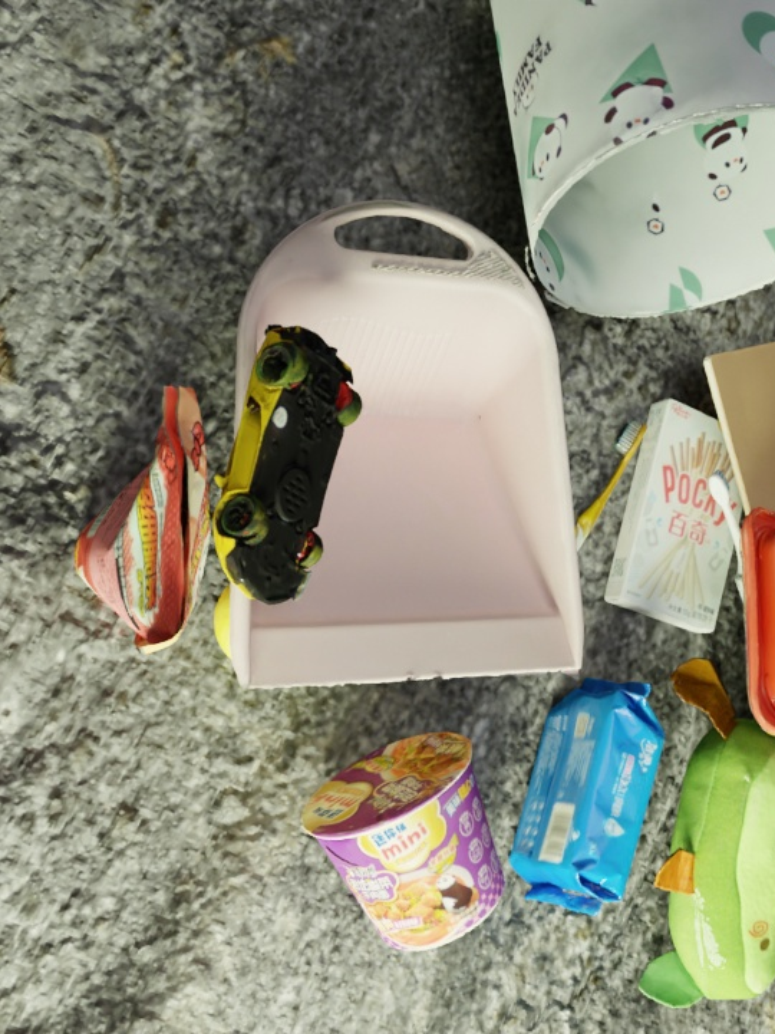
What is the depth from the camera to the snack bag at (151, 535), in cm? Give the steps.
Edges: (185, 386), (122, 620)
Real size across the line of sight: about 13.0 cm
Size in pixels = sqrt((185 - 122)^2 + (620 - 386)^2) = 242 px
Focal length: about 1320 px
Depth = focal length * real size / size in pixels = 1320 * 13.0 / 242 = 70.9 cm
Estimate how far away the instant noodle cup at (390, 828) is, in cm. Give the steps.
Edges: (365, 756), (484, 920)
Real size across the line of sight: about 12.5 cm
Size in pixels = sqrt((484 - 365)^2 + (920 - 756)^2) = 203 px
Depth = focal length * real size / size in pixels = 1320 * 12.5 / 203 = 81.3 cm
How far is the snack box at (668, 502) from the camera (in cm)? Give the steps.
Edges: (702, 412), (655, 619)
Real size across the line of sight: about 15.7 cm
Size in pixels = sqrt((702 - 655)^2 + (619 - 412)^2) = 212 px
Depth = focal length * real size / size in pixels = 1320 * 15.7 / 212 = 97.8 cm
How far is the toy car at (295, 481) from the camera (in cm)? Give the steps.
Edges: (318, 335), (249, 597)
Real size across the line of sight: about 14.7 cm
Size in pixels = sqrt((318 - 249)^2 + (597 - 335)^2) = 271 px
Depth = focal length * real size / size in pixels = 1320 * 14.7 / 271 = 71.6 cm
